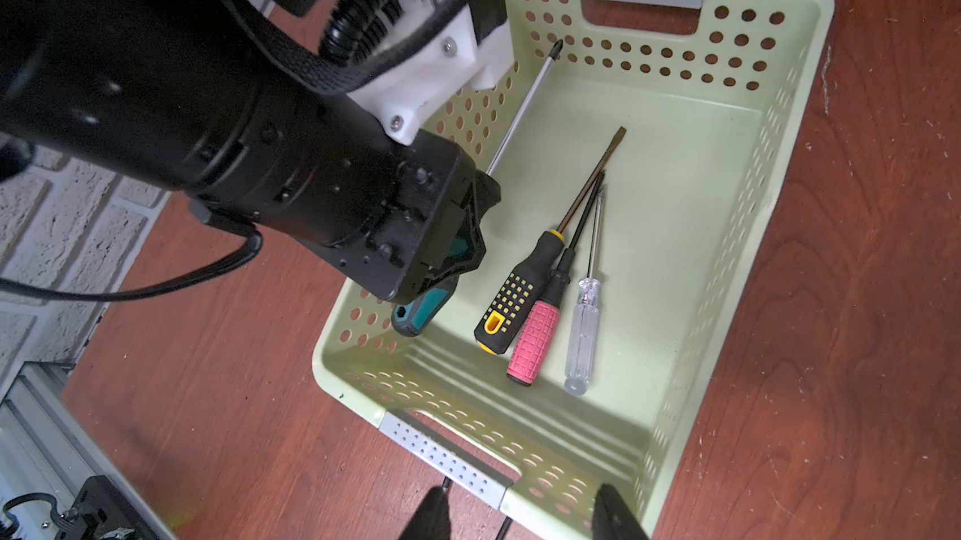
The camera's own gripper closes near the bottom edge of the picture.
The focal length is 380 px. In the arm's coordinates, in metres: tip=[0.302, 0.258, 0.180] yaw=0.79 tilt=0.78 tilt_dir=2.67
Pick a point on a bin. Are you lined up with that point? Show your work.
Bin: pixel (763, 194)
Going straight down, the gripper lands at: (601, 448)
Offset right in the image ≈ 0.090 m
Offset up in the image ≈ 0.116 m
Image right, in the arm's axes = (cos(yaw), sin(yaw)) = (cos(0.79), sin(0.79)) = (0.704, 0.710)
Image up, in the arm's axes = (-sin(yaw), cos(yaw)) = (-0.710, 0.704)
Move = offset right · image right + offset up · image up = 0.090 · (0.704, 0.710) + 0.116 · (-0.710, 0.704) = (-0.019, 0.146) m
New position = tip + move = (0.302, 0.258) + (-0.019, 0.146) = (0.283, 0.404) m
Distance to move = √((-0.019)² + 0.146²) = 0.147 m
Lined up (within 0.02 m)? 0.147 ≥ 0.02, so no
